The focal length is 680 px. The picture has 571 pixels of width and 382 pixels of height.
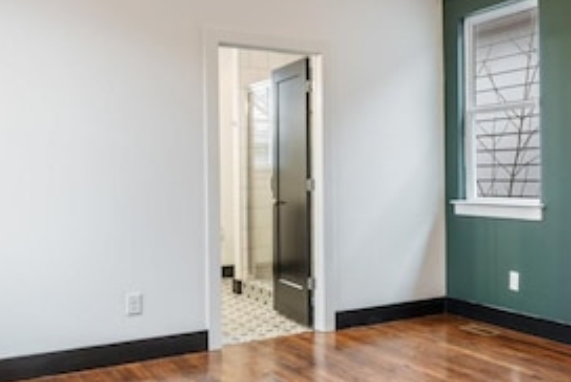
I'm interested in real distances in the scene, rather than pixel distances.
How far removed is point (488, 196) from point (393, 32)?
1409mm

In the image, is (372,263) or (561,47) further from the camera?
(372,263)

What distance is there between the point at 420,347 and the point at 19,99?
107 inches

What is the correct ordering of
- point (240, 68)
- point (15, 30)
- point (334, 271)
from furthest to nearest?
point (240, 68) > point (334, 271) > point (15, 30)

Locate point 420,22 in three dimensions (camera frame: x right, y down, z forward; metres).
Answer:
(1.04, -1.29, 5.06)

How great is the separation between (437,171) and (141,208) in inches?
87.7

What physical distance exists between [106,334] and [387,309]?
195 cm

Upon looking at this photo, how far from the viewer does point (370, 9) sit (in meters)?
4.87

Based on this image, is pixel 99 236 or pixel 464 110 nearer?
pixel 99 236

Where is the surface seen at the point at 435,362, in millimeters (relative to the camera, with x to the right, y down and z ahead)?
(879, 993, 3885)

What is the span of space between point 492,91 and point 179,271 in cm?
253

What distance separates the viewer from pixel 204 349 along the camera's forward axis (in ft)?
14.3

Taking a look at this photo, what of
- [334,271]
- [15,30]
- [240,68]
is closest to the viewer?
[15,30]

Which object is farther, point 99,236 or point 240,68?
point 240,68

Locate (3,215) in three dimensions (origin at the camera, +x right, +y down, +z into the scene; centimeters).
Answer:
(-145, 12, 390)

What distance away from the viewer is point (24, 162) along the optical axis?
3.94 meters

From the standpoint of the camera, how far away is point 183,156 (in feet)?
14.1

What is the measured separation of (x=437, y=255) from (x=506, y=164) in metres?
0.91

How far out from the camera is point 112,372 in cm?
403

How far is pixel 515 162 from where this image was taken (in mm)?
4624

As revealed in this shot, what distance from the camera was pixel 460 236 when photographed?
5.02 metres

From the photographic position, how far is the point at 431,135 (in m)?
5.11

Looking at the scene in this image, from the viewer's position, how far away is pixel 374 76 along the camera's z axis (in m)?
4.89
